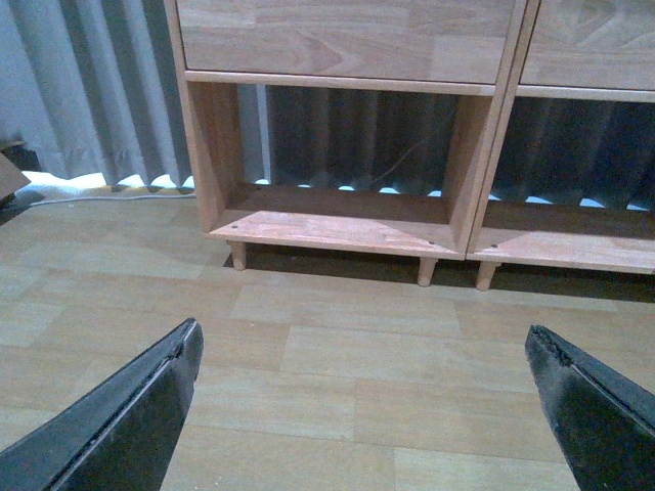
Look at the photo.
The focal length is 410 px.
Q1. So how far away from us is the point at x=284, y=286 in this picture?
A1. 0.950 metres.

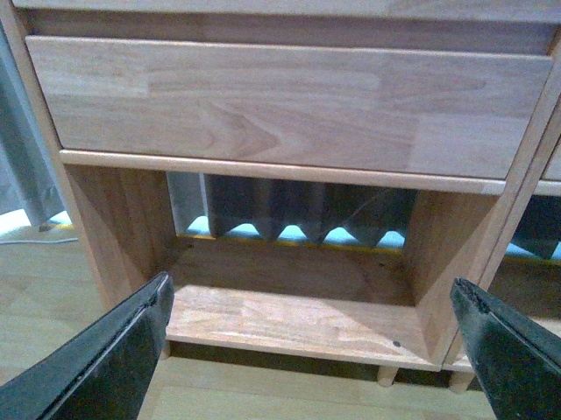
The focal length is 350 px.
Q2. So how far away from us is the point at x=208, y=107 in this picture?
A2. 0.393 metres.

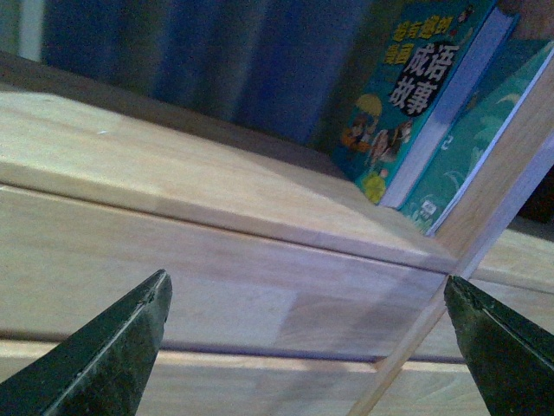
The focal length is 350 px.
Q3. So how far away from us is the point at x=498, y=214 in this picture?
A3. 0.344 metres.

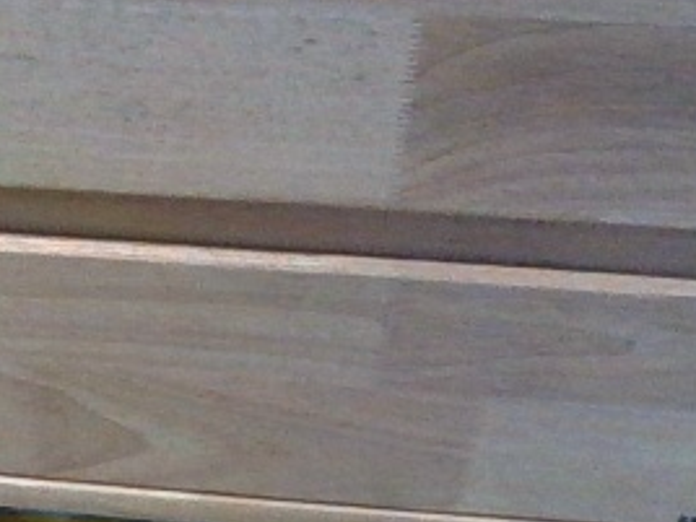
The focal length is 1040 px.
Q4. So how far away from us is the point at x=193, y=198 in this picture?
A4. 0.431 metres.

